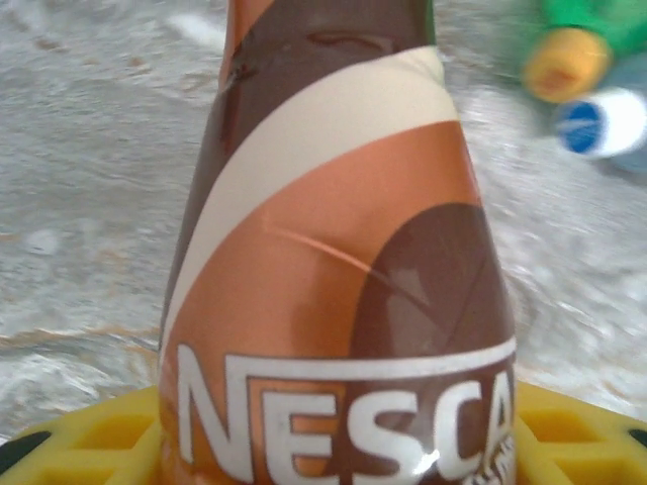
Query: Edge to edge, how wide is the orange cap? Give it in cm. No need to be exact.
Result: 3
Query: Identify the one closer to the camera: the brown bottle or the orange cap.
Result: brown bottle
Query: dist the orange cap located at column 569, row 63 to the brown bottle located at column 338, row 349? Give it in cm. No need to be exact.
Result: 19
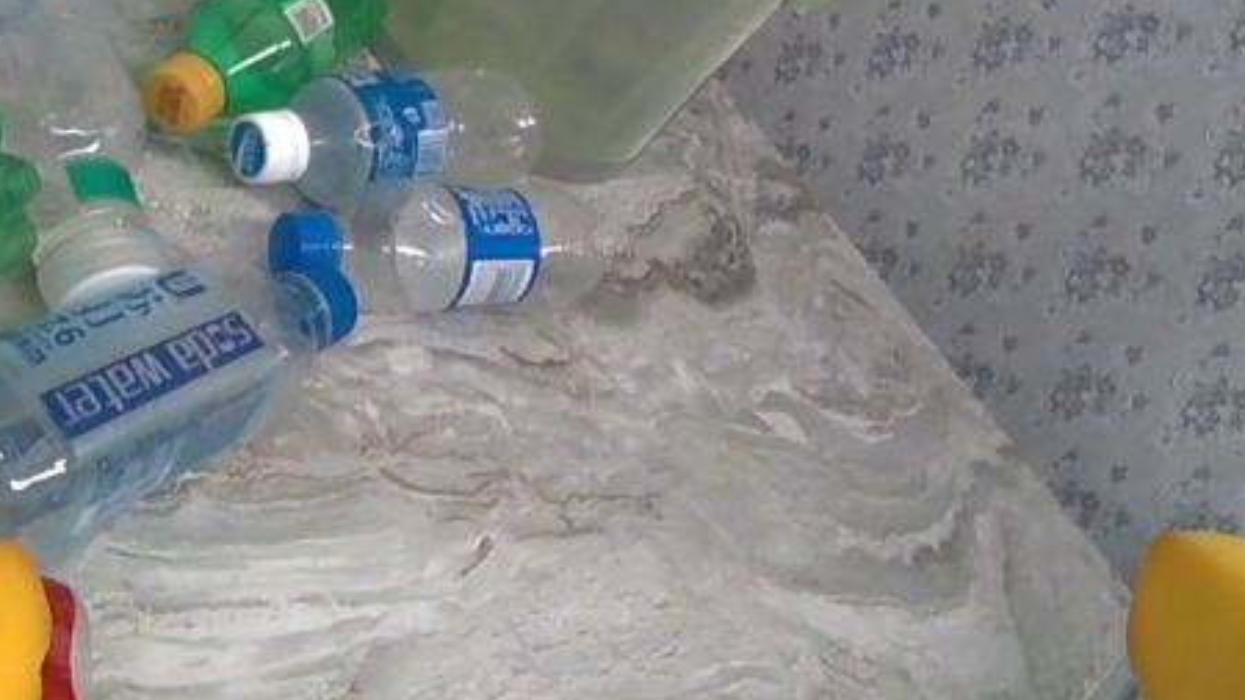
Query: Edge to edge, how wide is the white-capped blue-labelled bottle located at column 361, row 134? Give it in cm. No need to be exact.
Result: 5
